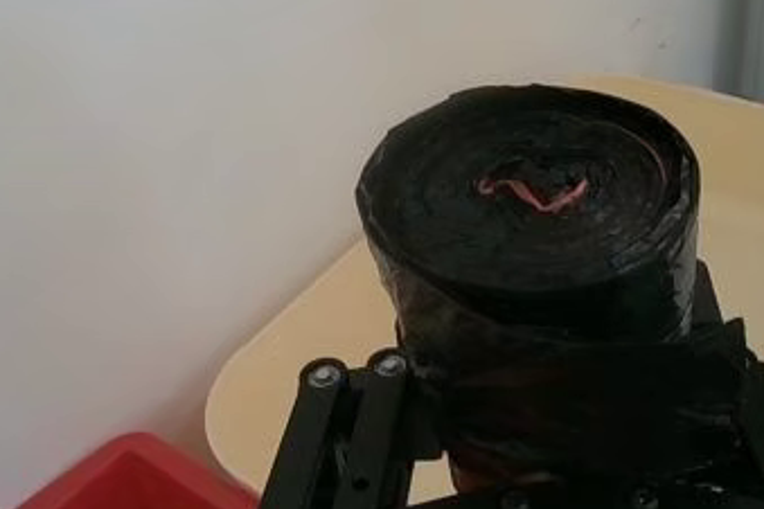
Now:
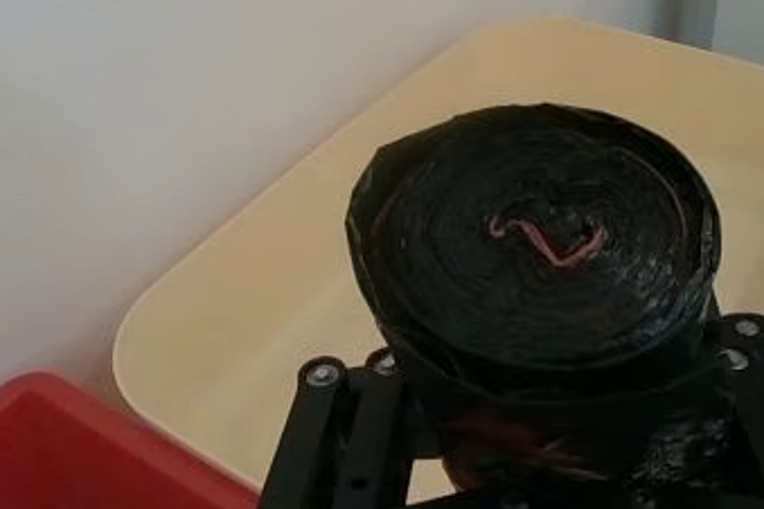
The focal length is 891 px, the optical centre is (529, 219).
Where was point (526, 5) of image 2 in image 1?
[589, 64]
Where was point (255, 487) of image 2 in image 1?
out of view
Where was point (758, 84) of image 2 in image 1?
out of view
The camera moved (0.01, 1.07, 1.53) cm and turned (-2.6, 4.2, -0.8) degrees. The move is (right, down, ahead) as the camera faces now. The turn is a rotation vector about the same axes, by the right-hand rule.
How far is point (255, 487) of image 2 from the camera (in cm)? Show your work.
Match in image 1: out of view, so can't triangulate
Depth ≈ 31.3 cm
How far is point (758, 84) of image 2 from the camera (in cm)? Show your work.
Match in image 1: out of view, so can't triangulate
Depth ≈ 55.9 cm
